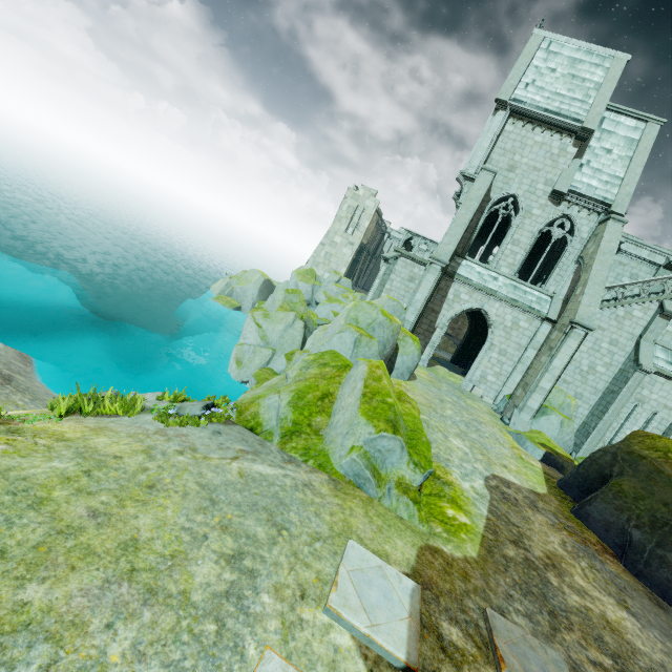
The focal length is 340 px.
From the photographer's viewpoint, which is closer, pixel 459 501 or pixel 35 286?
pixel 459 501

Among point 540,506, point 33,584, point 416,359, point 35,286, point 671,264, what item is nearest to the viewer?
point 33,584

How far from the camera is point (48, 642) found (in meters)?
2.34

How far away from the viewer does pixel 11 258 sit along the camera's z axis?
3291 cm

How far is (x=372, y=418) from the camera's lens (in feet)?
21.8

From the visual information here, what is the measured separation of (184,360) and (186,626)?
90.1ft

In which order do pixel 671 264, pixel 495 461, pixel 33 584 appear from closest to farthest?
pixel 33 584
pixel 495 461
pixel 671 264

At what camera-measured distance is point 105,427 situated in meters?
5.03

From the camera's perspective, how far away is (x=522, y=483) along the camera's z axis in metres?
9.98

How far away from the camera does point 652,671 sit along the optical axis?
509cm

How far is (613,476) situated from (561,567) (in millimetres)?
4999

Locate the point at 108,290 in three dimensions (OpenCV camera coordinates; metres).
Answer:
(-39.11, -7.86, 57.81)

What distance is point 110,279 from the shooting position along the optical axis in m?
62.1

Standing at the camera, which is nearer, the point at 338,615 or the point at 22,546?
the point at 22,546

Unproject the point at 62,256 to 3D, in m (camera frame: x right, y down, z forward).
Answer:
(-51.18, -14.83, 62.88)

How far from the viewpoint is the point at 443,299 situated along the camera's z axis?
20547mm

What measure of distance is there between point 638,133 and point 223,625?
28.6 meters

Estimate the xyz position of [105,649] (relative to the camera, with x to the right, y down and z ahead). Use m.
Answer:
(-1.67, 2.28, 2.44)

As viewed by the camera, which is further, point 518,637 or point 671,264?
point 671,264

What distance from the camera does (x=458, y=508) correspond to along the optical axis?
7051 millimetres

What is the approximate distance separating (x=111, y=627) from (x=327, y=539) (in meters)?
2.42

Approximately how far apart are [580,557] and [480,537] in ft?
9.82

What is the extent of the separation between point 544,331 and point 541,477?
406 inches
